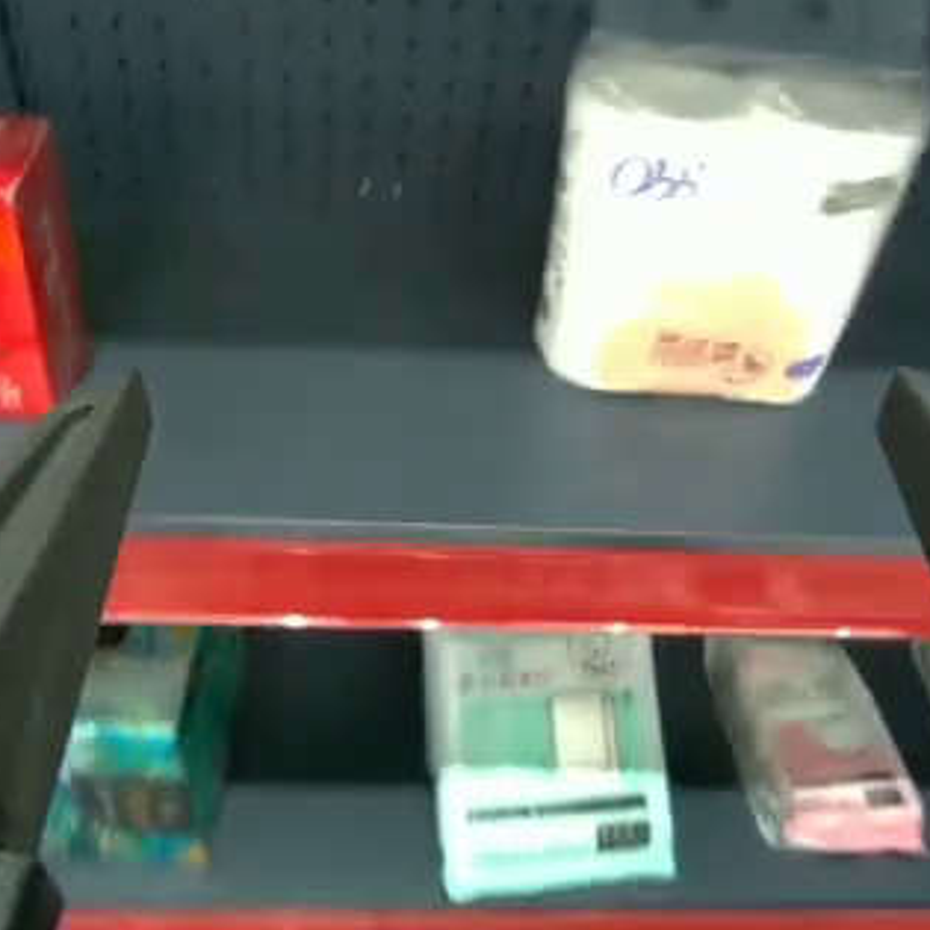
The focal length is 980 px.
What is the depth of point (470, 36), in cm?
59.5
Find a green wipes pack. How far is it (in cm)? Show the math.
Location: (544, 701)
Edge pixels: (435, 768), (661, 745)
Size in the image = sqrt((661 - 435)**2 + (768 - 745)**2) = 227 px
Real size ~ 17.3 cm
Depth = focal length * real size / size in the image = 980 * 17.3 / 227 = 74.7 cm
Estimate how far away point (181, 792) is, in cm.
64.8
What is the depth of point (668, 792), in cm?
78.8
